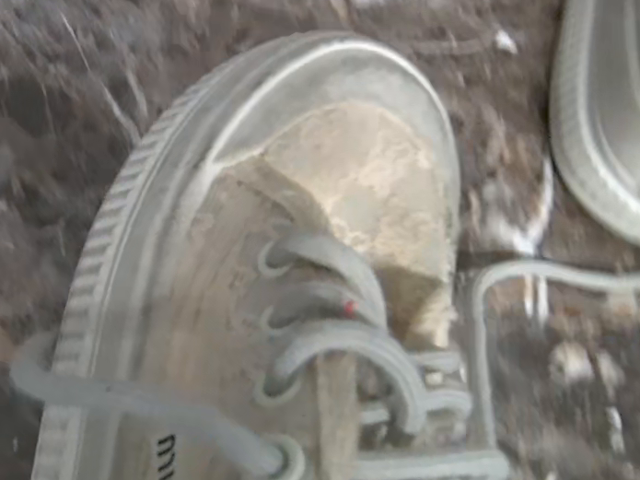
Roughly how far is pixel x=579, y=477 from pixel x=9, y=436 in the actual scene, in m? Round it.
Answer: 0.19 m
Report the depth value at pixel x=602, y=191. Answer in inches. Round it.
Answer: 10 in
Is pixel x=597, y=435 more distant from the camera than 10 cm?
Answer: yes
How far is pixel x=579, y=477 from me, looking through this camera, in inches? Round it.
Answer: 9 in
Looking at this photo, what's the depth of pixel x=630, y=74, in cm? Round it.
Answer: 24 cm
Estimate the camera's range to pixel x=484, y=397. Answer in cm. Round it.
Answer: 23 cm
